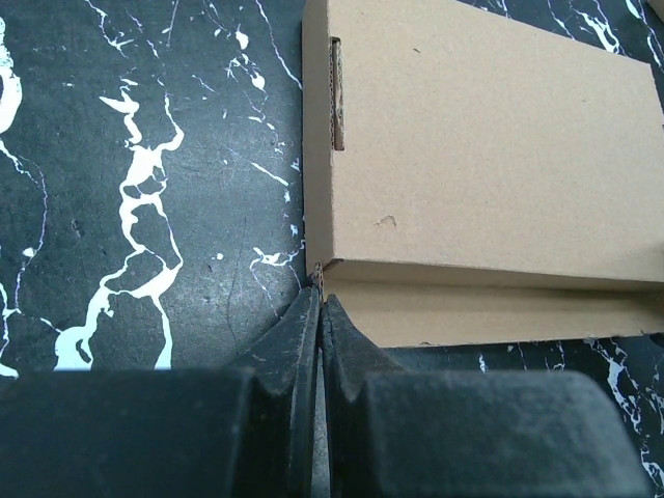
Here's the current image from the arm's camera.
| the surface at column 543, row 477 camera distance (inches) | 1.1 |
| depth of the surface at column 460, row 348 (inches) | 7.0 |
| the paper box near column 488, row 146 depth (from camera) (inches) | 6.6 |
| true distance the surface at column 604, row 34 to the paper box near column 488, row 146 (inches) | 8.2 |
